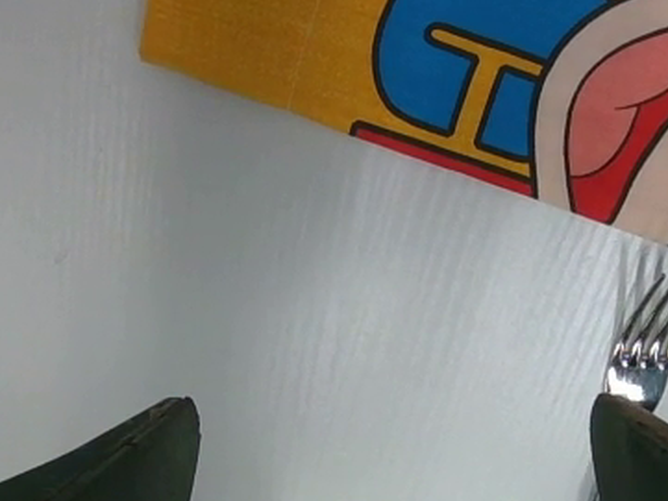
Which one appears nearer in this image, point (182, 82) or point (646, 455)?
point (646, 455)

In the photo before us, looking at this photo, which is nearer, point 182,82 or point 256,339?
point 182,82

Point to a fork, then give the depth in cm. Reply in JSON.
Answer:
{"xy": [655, 346], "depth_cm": 26.0}

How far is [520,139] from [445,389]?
0.316 ft

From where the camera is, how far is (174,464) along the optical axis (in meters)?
0.133

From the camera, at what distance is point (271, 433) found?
0.913 feet

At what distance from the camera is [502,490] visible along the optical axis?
0.927 feet

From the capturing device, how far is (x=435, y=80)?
233 millimetres

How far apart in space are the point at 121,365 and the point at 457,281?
12.8cm

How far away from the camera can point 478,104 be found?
0.235 metres

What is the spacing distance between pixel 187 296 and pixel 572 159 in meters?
0.141

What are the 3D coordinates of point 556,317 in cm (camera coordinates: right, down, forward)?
(8.1, 2.4, 25.8)

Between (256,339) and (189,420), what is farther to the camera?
(256,339)

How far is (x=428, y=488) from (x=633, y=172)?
14.5 cm

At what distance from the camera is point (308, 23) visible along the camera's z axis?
23.0 centimetres

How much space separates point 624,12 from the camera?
0.223 metres

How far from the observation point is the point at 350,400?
10.73 inches

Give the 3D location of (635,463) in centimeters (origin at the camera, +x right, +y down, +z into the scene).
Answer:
(5.0, 3.5, 11.4)
